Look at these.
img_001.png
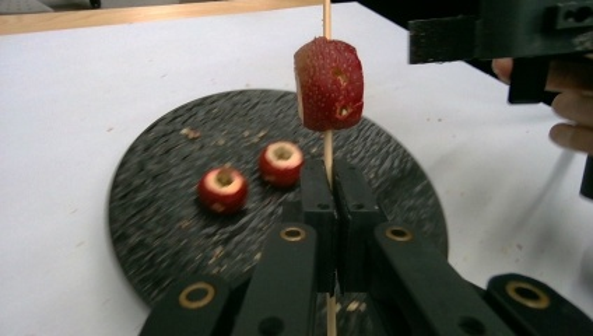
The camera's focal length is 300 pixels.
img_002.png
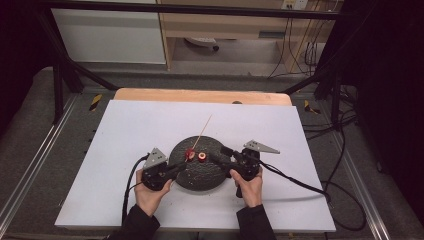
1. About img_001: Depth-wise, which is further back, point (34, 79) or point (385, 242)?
Point (34, 79)
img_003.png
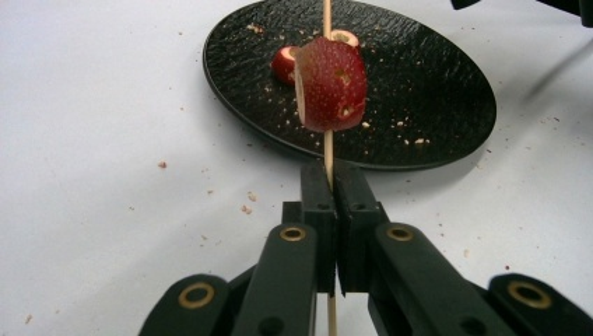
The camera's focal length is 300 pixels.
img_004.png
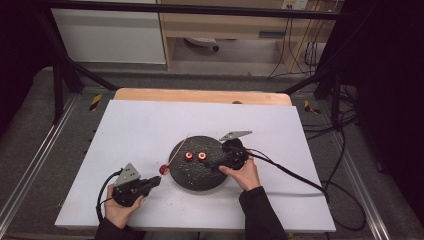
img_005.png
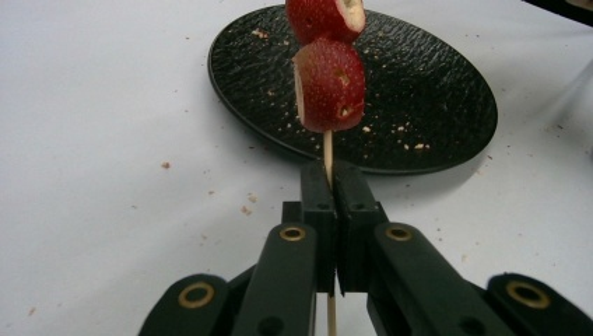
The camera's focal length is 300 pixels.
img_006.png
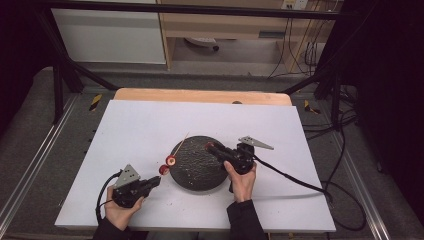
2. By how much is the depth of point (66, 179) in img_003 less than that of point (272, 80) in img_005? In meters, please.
0.062 meters
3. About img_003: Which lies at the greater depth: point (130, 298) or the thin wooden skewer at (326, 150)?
Point (130, 298)
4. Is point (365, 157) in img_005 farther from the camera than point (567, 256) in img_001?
Nope
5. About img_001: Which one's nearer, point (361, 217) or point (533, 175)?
Point (361, 217)
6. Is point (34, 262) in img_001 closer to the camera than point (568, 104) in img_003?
Yep
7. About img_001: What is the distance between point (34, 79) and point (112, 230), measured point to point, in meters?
About 0.195 meters
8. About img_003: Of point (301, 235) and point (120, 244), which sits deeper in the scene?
Point (120, 244)
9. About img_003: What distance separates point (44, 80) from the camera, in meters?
About 0.198 meters
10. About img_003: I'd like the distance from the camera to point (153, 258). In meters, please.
About 0.134 meters
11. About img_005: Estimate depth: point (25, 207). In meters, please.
About 0.144 meters
